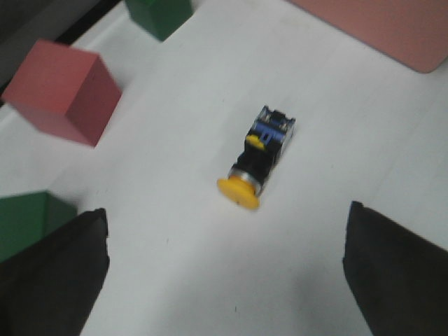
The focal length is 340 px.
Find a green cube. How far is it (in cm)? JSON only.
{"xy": [159, 17], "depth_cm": 33.5}
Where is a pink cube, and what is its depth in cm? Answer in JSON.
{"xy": [63, 89], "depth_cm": 27.2}
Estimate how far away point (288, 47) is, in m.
0.34
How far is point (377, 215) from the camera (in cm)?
9.6
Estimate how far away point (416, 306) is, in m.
0.07
